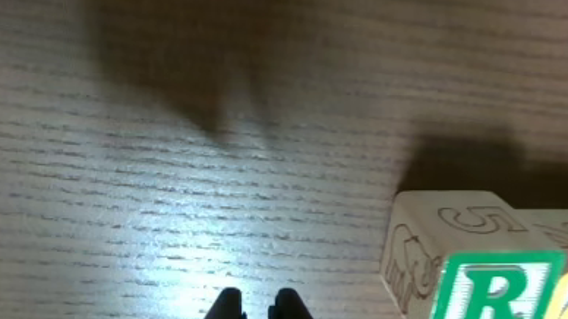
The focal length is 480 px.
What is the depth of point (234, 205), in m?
0.127
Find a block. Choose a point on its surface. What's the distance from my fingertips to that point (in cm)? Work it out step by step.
Where the fingertips would meet: pixel (249, 316), depth ≈ 9.5 cm
Block: pixel (470, 264), depth ≈ 10.7 cm
Ahead = object depth - fingertip depth = 10.7 - 9.5 = 1.2 cm
Right of the fingertips ≈ 5.0 cm
Down from the fingertips ≈ -0.8 cm
Distance = √(ahead² + right² + down²) = √(1.2² + 5.0² + (-0.8)²) = 5.2 cm
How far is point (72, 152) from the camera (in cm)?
11.7
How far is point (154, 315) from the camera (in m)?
0.137
